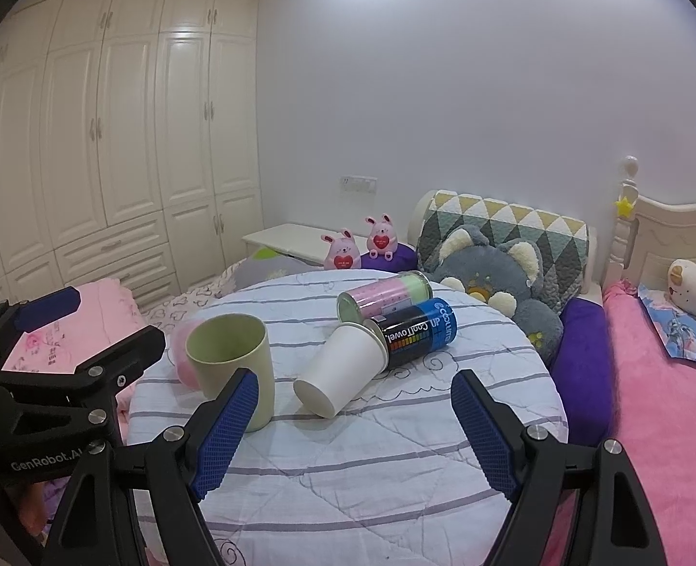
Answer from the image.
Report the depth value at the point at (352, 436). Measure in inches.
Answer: 10.1 in.
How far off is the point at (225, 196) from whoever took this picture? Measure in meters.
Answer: 1.923 m.
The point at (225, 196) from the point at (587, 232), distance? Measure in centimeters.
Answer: 208.7 cm.
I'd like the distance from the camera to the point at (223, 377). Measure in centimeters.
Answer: 21.5 cm.
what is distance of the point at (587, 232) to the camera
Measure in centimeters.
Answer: 80.0 cm.
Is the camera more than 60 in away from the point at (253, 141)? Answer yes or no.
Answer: Yes.
